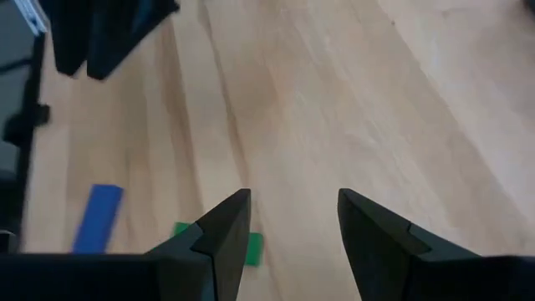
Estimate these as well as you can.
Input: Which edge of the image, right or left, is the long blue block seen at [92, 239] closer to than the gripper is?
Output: left
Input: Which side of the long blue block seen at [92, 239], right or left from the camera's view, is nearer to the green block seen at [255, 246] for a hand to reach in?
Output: right
